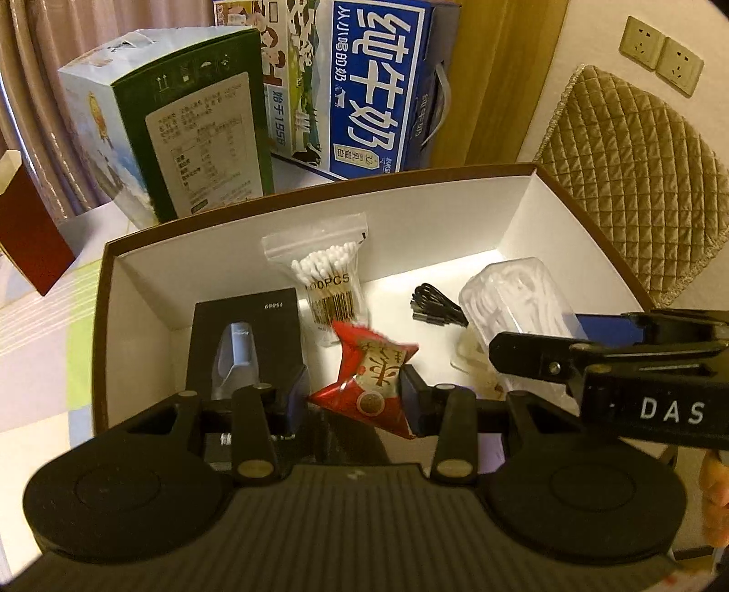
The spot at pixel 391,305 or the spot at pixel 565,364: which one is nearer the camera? The spot at pixel 565,364
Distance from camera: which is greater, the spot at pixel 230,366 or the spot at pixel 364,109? The spot at pixel 364,109
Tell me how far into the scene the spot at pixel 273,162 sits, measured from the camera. 41.8 centimeters
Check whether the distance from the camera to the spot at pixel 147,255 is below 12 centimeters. No
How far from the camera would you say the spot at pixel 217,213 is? 19.3 centimeters
